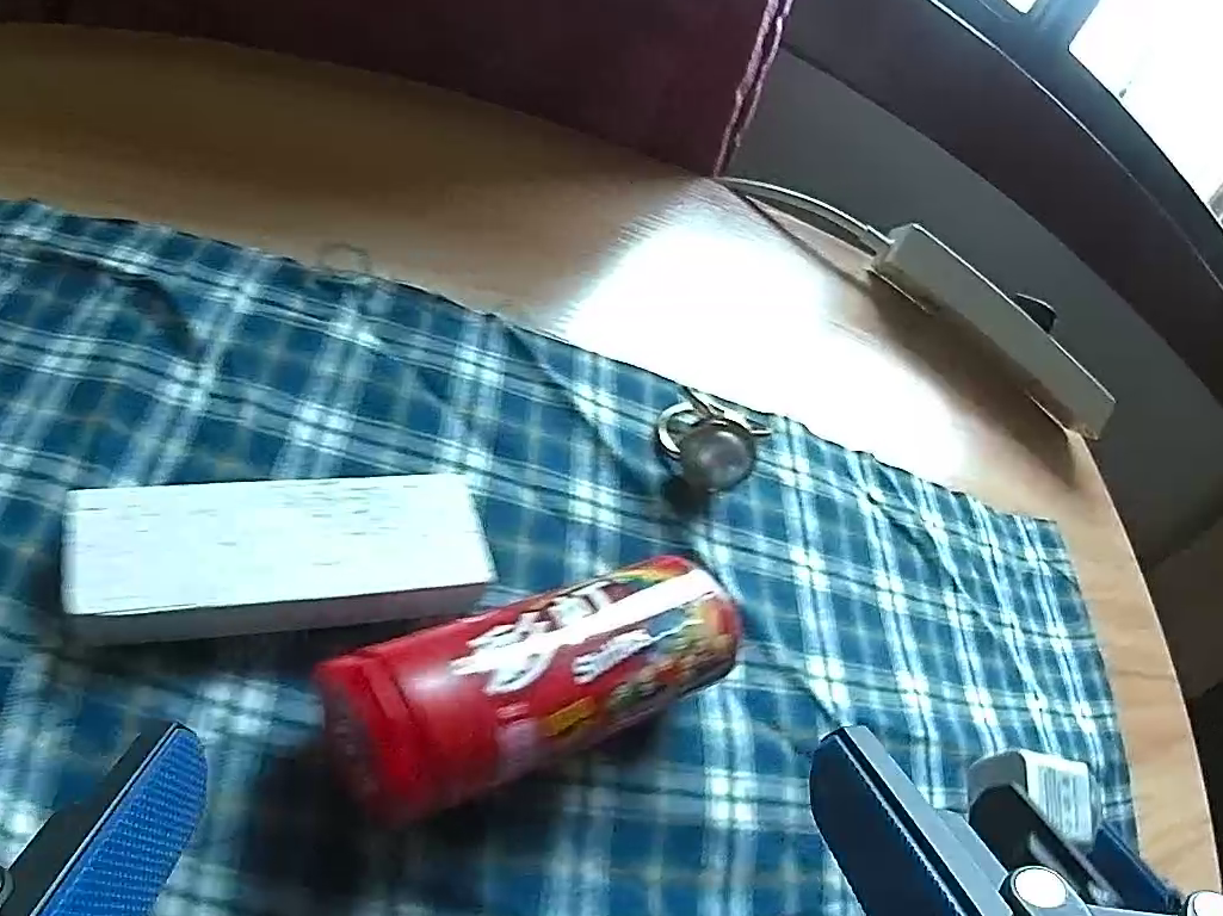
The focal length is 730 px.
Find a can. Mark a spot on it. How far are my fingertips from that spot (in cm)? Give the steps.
Where the fingertips would meet: at (503, 706), depth ≈ 13.1 cm
Can: at (529, 686), depth ≈ 13.0 cm
Ahead = object depth - fingertip depth = 13.0 - 13.1 = -0.1 cm
Right of the fingertips ≈ 0.5 cm
Down from the fingertips ≈ -0.4 cm
Distance = √(ahead² + right² + down²) = √((-0.1)² + 0.5² + (-0.4)²) = 0.6 cm
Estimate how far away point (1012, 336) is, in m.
0.343
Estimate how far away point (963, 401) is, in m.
0.335
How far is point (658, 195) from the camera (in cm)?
33.4
